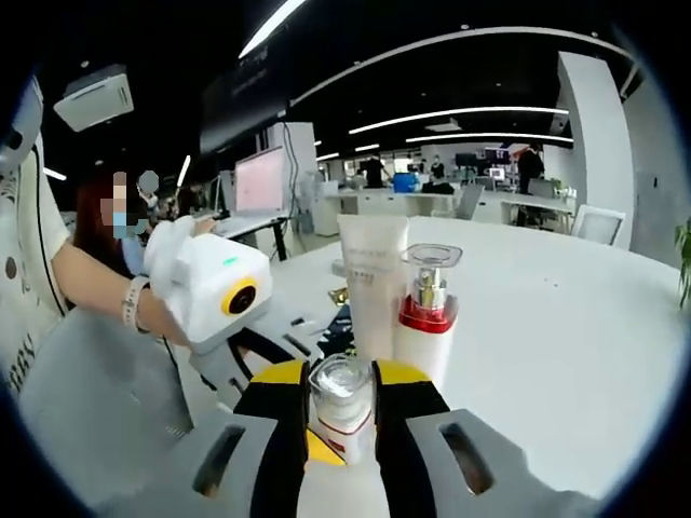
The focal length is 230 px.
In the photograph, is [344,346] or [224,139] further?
[224,139]

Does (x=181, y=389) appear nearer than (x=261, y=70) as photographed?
Yes

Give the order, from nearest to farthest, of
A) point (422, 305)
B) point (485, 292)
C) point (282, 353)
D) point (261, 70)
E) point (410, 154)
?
point (422, 305), point (282, 353), point (485, 292), point (261, 70), point (410, 154)

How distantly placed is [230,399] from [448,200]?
267.1cm

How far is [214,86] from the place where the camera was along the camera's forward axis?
660 mm

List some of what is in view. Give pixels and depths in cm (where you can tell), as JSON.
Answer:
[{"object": "white REVITALIFT tube", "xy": [373, 275], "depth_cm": 16.8}, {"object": "white pump bottle", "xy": [423, 318], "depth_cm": 13.7}, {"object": "white table", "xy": [561, 324]}, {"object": "cap", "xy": [340, 387]}]

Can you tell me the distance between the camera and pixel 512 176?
139.56 inches

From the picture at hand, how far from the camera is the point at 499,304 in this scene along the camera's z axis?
325mm

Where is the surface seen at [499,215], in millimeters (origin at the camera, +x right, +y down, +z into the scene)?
(1586, -451, 1865)

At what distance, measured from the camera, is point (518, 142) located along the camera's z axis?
3.36m

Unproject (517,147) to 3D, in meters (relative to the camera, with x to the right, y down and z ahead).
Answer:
(3.731, -2.389, 3.305)

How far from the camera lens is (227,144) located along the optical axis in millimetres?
700

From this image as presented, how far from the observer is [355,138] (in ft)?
15.25

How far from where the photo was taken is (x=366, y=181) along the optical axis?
423.6 cm

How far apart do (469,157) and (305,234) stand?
12.903 ft

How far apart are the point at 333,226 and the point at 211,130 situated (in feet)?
10.65

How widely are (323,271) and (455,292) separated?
0.33 metres

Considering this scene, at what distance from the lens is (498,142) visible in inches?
143.99
